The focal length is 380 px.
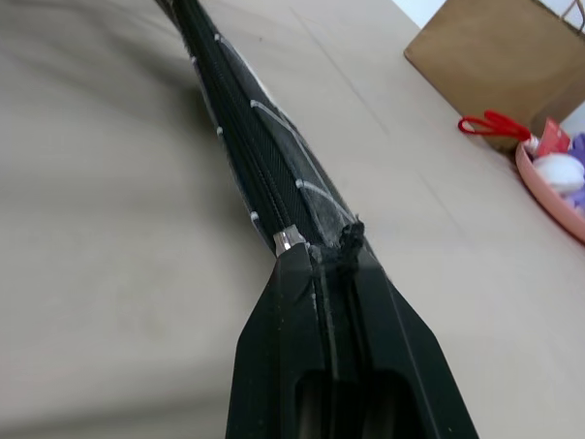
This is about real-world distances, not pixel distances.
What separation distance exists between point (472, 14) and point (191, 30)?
1.529ft

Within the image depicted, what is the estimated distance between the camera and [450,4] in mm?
514

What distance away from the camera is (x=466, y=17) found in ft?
1.641

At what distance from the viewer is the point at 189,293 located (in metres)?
0.155

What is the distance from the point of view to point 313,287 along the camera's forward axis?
7.2cm

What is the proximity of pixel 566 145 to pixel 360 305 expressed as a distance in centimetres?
56.9

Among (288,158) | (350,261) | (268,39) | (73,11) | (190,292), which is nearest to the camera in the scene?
(350,261)

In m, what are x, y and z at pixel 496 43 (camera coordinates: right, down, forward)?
(0.258, -0.223, 0.481)

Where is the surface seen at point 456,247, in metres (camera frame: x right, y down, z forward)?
(0.121, 0.021, 0.282)

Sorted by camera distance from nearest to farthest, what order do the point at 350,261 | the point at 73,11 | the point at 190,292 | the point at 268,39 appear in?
the point at 350,261 < the point at 190,292 < the point at 73,11 < the point at 268,39

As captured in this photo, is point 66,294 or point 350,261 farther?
point 66,294

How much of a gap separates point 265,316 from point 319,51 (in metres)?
0.395

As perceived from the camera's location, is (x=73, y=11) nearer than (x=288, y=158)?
No

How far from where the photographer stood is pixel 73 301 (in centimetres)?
13.2

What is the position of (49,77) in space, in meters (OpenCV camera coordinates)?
(-0.128, -0.075, 0.196)

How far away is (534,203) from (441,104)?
0.172 metres

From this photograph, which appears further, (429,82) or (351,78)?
(429,82)

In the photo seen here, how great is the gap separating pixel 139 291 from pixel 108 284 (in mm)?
11

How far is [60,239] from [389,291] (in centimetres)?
13.0

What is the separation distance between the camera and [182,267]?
16.0 centimetres

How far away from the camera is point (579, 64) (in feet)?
1.506

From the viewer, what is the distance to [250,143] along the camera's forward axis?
0.425 ft

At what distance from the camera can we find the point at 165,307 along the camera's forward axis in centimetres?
14.6
